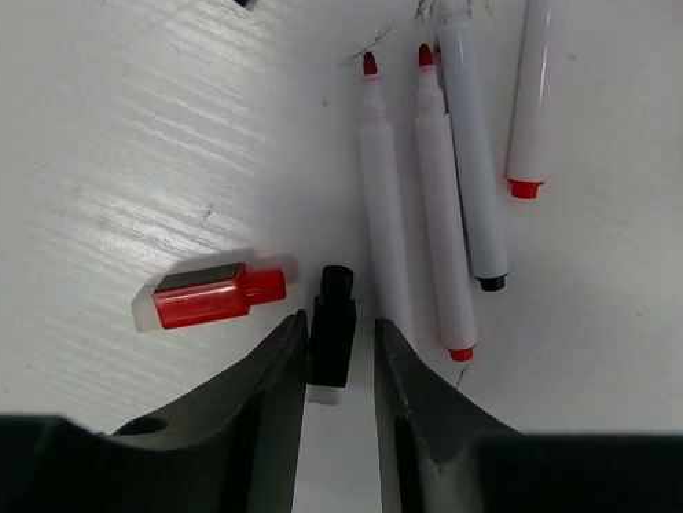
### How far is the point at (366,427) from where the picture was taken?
~17 centimetres.

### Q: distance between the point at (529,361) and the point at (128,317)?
~12 centimetres.

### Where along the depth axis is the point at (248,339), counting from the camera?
~16 centimetres.

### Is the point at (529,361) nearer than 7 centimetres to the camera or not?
No.

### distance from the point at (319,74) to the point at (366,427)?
~11 centimetres.

